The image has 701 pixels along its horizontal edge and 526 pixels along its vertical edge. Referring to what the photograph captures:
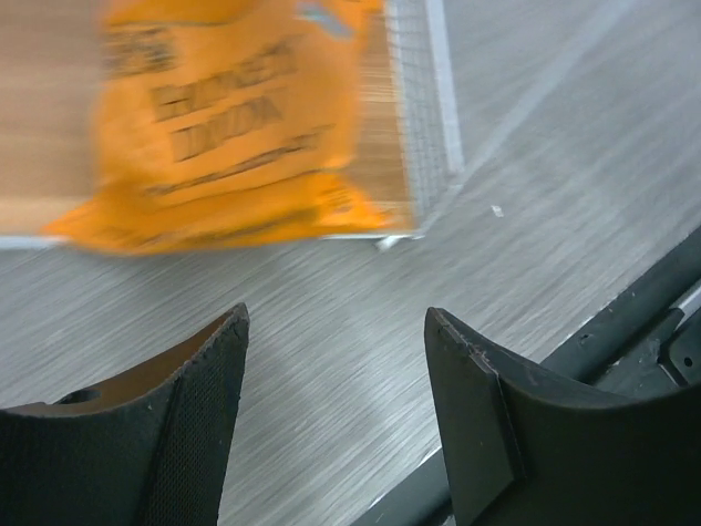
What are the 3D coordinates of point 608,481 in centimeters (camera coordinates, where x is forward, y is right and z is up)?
(5.5, 3.3, -2.8)

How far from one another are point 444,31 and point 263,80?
20.8cm

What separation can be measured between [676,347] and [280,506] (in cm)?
27.3

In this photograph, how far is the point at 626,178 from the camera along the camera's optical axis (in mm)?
335

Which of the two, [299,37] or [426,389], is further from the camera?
[426,389]

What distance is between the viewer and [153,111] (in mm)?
228

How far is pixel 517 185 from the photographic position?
31.5 centimetres

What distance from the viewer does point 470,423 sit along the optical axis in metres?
0.100

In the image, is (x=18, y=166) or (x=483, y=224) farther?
(x=483, y=224)

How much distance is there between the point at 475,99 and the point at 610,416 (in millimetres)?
324

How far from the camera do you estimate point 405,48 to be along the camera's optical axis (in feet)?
1.101

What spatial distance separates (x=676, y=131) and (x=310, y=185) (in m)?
0.351

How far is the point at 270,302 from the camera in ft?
0.853

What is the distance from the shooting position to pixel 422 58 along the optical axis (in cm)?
33.5

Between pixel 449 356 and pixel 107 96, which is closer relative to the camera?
pixel 449 356

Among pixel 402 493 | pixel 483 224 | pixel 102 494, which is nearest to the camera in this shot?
pixel 102 494

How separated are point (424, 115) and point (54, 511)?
315 mm

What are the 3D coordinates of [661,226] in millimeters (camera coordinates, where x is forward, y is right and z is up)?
(327, 237, 28)

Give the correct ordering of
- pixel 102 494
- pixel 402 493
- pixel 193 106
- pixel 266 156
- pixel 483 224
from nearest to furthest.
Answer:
pixel 102 494, pixel 266 156, pixel 193 106, pixel 402 493, pixel 483 224

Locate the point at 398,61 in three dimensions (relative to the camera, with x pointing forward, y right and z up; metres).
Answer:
(0.330, 0.036, 0.153)

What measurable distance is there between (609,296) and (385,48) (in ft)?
0.800

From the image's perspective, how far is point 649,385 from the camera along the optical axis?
0.932 ft

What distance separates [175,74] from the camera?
8.87 inches
